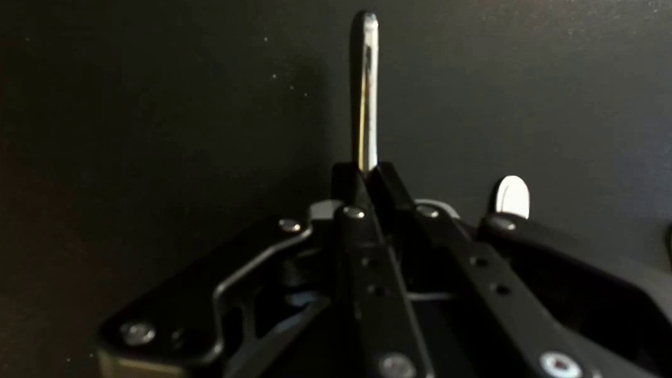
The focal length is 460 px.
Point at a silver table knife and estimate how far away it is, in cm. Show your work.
Position in the image: (369, 90)
Opposite edges: (365, 173), (367, 13)
Apparent size = sqrt((367 - 365)**2 + (173 - 13)**2) = 160 px
Real size ~ 5.9 cm
Depth = focal length * real size / apparent size = 460 * 5.9 / 160 = 17.0 cm
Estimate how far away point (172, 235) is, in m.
0.175
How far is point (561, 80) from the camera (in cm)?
22.3
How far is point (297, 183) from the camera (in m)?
0.188
